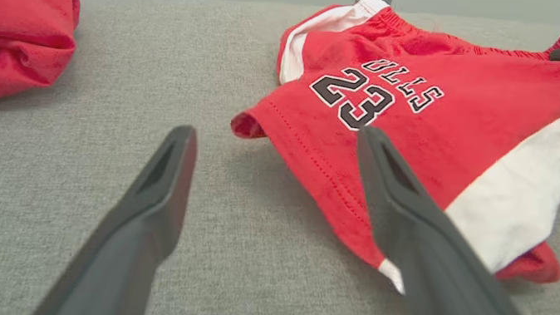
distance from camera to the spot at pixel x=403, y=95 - 21.9 centimeters
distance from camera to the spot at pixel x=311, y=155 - 19.9 centimeters
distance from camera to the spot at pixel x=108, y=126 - 23.6 centimeters
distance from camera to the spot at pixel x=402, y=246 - 8.3 centimeters
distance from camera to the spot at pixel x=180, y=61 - 29.5 centimeters
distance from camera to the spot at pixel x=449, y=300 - 6.8 centimeters
